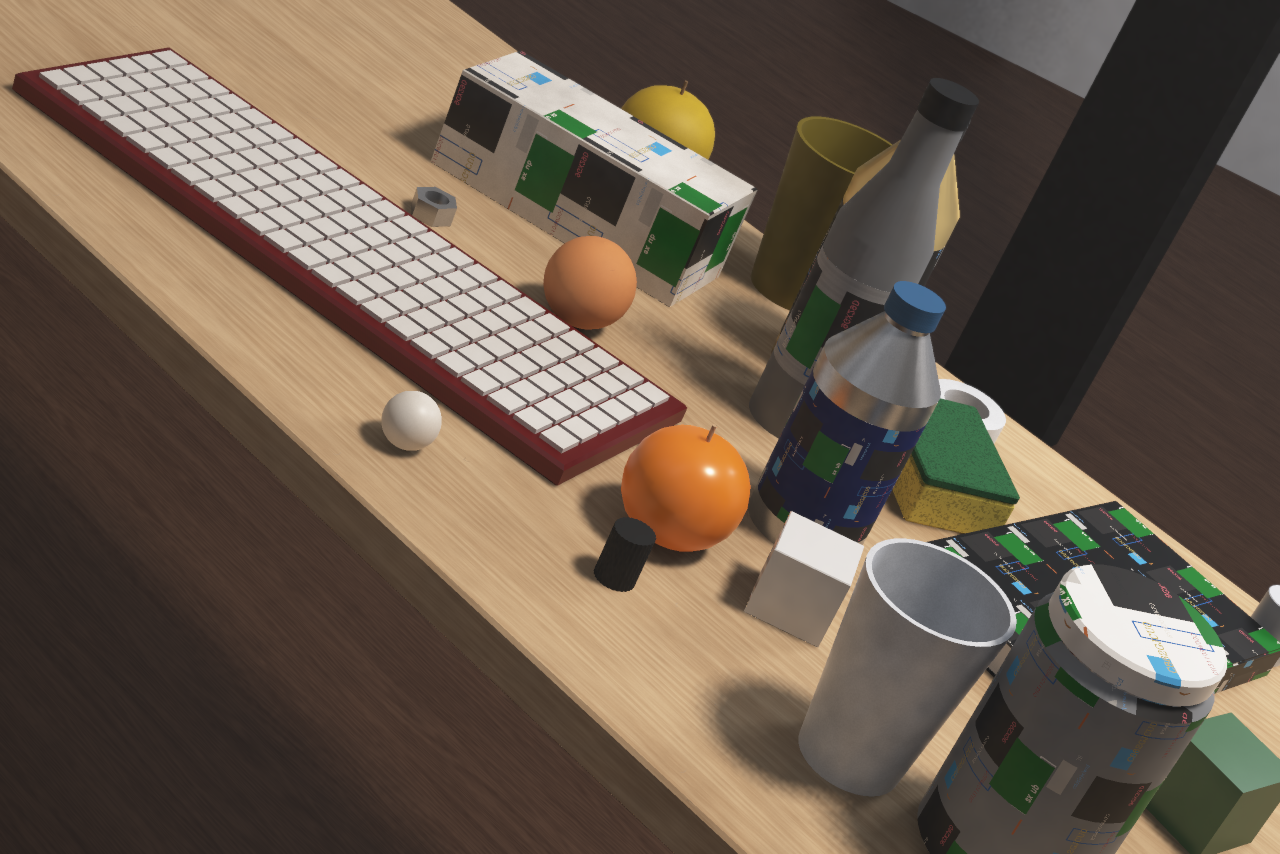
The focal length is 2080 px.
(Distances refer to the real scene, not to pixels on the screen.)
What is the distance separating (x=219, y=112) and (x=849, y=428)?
1.522ft

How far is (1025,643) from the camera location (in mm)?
926

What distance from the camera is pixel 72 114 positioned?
123.8 centimetres

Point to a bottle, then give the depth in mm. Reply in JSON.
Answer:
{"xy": [855, 421], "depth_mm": 1105}

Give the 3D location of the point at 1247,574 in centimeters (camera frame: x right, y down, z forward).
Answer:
(84.1, 20.4, 288.1)

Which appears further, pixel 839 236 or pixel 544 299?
pixel 544 299

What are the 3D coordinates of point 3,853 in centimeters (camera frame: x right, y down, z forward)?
(-51.6, 34.6, 168.7)

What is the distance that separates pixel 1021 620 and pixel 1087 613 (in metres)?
0.232

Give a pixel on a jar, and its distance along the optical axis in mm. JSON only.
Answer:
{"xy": [1077, 721], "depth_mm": 901}

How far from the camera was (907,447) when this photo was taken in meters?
1.123

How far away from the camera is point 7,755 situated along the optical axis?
1775 mm

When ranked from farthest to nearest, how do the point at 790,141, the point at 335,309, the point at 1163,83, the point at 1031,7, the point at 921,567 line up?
1. the point at 1031,7
2. the point at 790,141
3. the point at 1163,83
4. the point at 335,309
5. the point at 921,567

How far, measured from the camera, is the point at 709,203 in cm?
132.0

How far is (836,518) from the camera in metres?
1.136

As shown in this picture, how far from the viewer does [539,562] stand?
3.467ft

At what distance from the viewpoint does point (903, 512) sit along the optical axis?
1.226 metres

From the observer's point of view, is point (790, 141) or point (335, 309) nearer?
point (335, 309)

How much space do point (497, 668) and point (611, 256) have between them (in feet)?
1.076

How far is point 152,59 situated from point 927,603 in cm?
63.7
